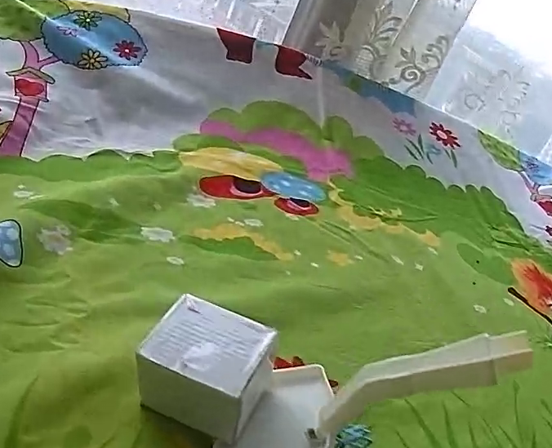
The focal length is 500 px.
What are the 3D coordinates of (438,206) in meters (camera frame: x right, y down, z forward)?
(0.164, -0.022, 0.499)

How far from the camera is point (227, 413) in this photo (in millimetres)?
175

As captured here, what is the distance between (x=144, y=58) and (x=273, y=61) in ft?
0.446

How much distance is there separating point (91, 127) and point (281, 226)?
16.9cm

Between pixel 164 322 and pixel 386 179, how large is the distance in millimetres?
347

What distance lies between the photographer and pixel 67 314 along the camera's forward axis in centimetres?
22.2

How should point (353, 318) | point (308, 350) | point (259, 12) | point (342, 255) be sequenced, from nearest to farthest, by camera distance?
point (308, 350)
point (353, 318)
point (342, 255)
point (259, 12)

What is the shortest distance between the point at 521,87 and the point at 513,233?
8.80 inches

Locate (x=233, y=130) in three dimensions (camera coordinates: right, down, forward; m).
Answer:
(-0.038, -0.086, 0.454)

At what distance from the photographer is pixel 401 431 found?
0.234 metres

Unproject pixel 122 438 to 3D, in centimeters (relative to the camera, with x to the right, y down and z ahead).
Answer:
(-6.1, 8.3, 17.9)

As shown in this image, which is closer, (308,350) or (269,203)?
(308,350)

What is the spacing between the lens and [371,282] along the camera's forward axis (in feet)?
1.101

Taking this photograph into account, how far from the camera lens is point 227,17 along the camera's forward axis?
0.506 m

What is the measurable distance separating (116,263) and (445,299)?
0.233 meters

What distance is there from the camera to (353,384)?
0.557 feet

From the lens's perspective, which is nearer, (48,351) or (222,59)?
(48,351)

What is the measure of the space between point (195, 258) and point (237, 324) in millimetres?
101

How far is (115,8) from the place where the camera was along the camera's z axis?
448 millimetres

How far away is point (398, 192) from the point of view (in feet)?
1.588

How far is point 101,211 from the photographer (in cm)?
28.9

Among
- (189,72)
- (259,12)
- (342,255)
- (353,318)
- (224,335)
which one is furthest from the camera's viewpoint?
(259,12)

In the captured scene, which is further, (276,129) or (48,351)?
(276,129)
